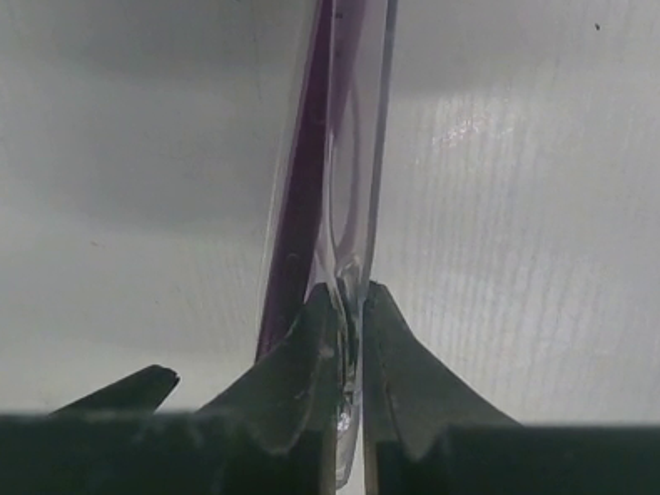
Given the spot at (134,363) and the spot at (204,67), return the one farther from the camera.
spot at (134,363)
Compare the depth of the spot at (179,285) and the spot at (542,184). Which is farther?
spot at (179,285)
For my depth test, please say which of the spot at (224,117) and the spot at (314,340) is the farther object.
spot at (224,117)
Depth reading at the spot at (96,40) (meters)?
0.198
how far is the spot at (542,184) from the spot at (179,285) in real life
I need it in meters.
0.136
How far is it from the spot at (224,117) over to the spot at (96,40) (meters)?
0.045
